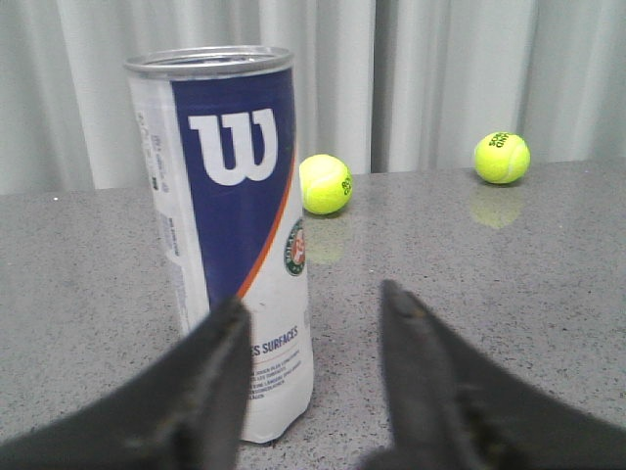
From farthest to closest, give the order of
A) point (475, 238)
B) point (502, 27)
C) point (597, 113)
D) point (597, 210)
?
point (597, 113) → point (502, 27) → point (597, 210) → point (475, 238)

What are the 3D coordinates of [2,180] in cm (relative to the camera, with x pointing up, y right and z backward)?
(4.2, -40.4, -62.7)

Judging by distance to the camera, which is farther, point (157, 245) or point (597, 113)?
point (597, 113)

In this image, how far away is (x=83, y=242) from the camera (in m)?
0.51

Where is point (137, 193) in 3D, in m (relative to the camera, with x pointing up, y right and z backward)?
(0.026, -0.231, -0.630)

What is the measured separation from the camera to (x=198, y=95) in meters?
0.18

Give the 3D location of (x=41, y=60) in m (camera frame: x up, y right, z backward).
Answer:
(0.188, -0.335, -0.595)

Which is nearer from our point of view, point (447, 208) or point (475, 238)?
point (475, 238)

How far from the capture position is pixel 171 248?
227 mm

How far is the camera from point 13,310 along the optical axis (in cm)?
39.9

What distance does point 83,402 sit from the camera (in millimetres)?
307

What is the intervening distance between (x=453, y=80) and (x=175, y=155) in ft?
1.84

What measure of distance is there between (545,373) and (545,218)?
0.836 ft

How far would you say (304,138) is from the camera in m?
0.67

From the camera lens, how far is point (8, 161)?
2.044ft

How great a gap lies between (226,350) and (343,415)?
229mm

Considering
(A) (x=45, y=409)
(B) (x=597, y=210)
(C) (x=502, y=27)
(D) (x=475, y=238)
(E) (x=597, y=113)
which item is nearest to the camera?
(A) (x=45, y=409)

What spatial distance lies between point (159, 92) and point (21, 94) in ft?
1.74

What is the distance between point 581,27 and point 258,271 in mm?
640

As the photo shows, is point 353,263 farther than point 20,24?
No

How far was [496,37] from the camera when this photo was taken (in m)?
0.64

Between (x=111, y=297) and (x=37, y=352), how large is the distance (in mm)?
74

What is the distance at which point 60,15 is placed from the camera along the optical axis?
55.3 cm
